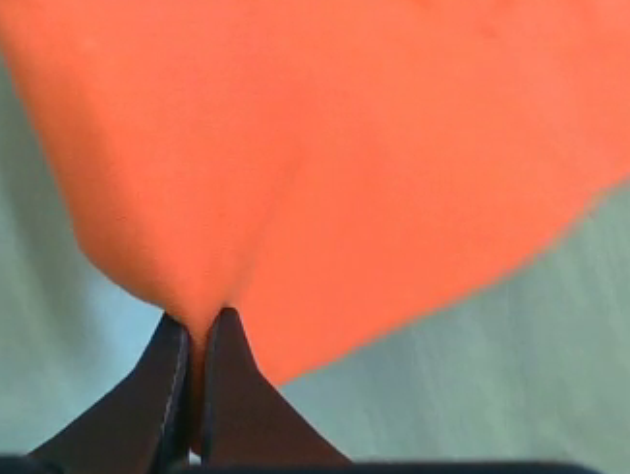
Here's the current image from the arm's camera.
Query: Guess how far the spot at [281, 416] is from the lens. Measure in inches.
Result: It's 3.7 in away.
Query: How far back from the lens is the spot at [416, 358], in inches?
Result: Somewhere near 11.9 in.
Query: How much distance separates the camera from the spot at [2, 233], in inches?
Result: Roughly 9.5 in from the viewpoint.
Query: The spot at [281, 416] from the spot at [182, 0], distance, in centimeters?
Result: I'd say 18.0 cm.
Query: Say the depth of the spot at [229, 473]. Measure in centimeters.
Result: Estimated at 3.5 cm.
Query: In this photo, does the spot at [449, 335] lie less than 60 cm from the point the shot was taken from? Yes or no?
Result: Yes
